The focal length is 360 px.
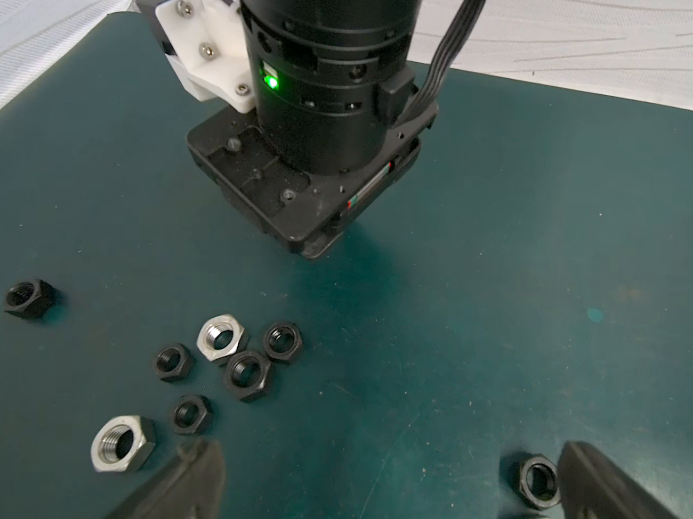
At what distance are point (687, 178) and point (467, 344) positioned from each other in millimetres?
220

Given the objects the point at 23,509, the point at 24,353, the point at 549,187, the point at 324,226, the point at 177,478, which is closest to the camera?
the point at 177,478

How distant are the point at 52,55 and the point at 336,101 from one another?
0.396 meters

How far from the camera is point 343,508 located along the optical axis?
6.91 inches

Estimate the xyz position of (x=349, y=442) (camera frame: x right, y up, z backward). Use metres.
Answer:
(0.003, -0.089, -0.188)

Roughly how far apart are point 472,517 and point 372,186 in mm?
156

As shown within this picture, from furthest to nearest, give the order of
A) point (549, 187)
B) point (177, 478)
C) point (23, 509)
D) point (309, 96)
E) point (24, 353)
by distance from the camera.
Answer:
point (549, 187) → point (24, 353) → point (23, 509) → point (309, 96) → point (177, 478)

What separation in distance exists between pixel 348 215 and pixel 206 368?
0.122m

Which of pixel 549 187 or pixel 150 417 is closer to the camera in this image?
pixel 150 417

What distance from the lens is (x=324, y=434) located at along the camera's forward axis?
192 mm

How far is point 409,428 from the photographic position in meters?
0.188

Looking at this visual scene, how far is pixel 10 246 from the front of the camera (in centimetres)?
26.9

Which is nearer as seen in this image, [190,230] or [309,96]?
[309,96]

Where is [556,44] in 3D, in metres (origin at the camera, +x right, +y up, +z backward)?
(0.192, 0.184, -0.305)

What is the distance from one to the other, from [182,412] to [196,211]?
0.128 m

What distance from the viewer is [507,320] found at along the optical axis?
0.208m

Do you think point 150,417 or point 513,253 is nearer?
point 150,417

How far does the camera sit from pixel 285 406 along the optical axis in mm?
200

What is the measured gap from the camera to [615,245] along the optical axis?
224 mm

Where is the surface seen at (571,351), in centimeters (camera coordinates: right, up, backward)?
(13.3, -5.0, -19.6)

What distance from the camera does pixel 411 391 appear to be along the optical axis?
196 millimetres

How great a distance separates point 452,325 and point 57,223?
27.5 centimetres

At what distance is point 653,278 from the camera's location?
0.690 ft
